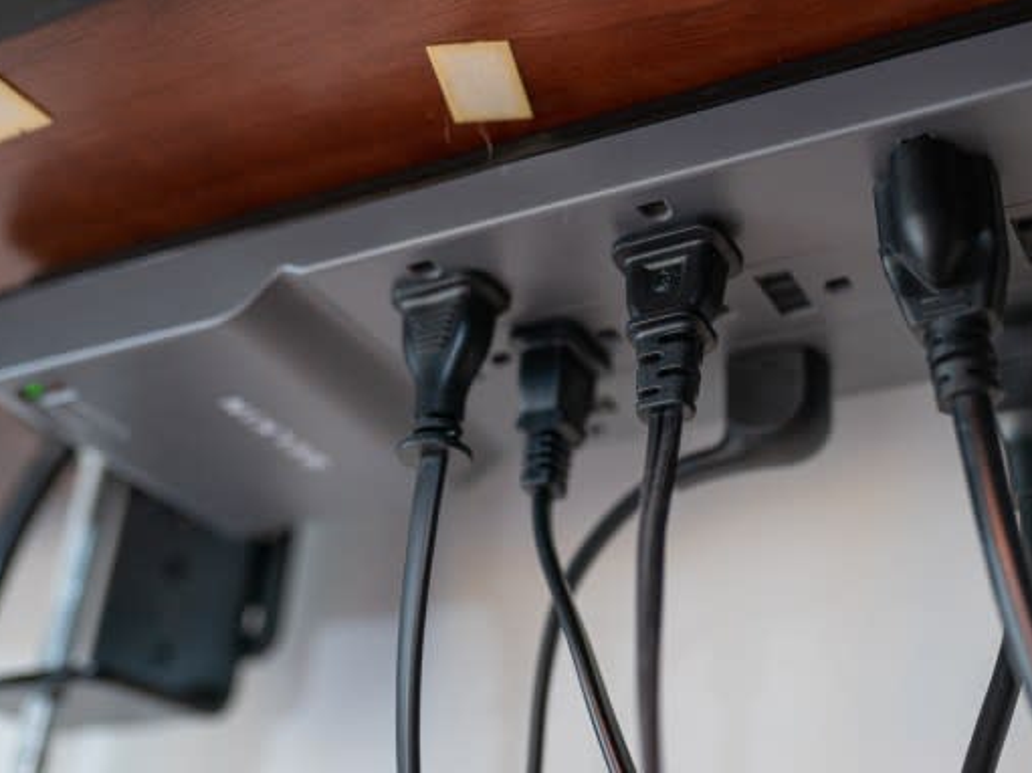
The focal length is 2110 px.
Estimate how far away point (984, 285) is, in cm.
40.1
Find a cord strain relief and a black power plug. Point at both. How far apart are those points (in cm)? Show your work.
Cord strain relief: pixel (669, 362), depth ≈ 42.3 cm
Black power plug: pixel (946, 259), depth ≈ 40.0 cm
Difference in the image plane ≈ 5.7 cm
Depth difference = 42.3 − 40.0 = 2.3 cm
Straight-line distance = √(difference in the image plane² + depth difference²) = √(5.7² + 2.3²) = 6.1 cm
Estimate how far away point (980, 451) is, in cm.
38.2
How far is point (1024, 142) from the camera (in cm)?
40.7
